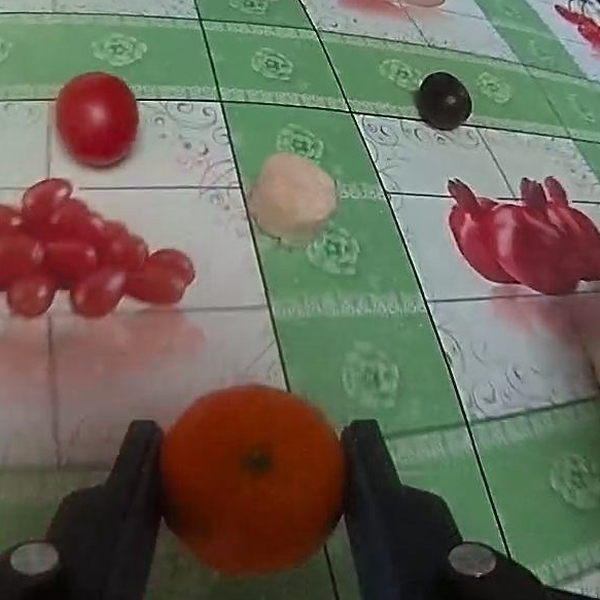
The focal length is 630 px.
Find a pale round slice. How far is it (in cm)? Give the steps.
Position in the image: (291, 197)
Opposite edges: (254, 179), (330, 219)
Size in pixels = sqrt((330 - 254)**2 + (219 - 179)**2) = 86 px
True size ~ 2.8 cm
Distance = focal length * true size / size in pixels = 630 * 2.8 / 86 = 20.5 cm
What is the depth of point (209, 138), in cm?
23.4
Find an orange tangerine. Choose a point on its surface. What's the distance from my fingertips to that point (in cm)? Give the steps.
Where the fingertips would meet: at (247, 439), depth ~ 13.1 cm
Orange tangerine: at (255, 480), depth ~ 9.7 cm
Forward = object depth - fingertip depth = 9.7 - 13.1 = -3.4 cm
Right of the fingertips ~ 0.1 cm
Down from the fingertips ~ -0.2 cm
Distance = sqrt(forward**2 + right**2 + down**2) = sqrt((-3.4)**2 + 0.1**2 + (-0.2)**2) = 3.4 cm
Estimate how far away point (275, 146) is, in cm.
24.0
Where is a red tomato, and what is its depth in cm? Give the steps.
Position in the image: (98, 119)
Opposite edges: (96, 72), (96, 169)
Size in pixels = 169 - 72 = 97 px
True size ~ 3.3 cm
Distance = focal length * true size / size in pixels = 630 * 3.3 / 97 = 21.4 cm
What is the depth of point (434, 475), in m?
0.18
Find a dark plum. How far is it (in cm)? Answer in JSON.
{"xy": [443, 99], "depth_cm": 26.3}
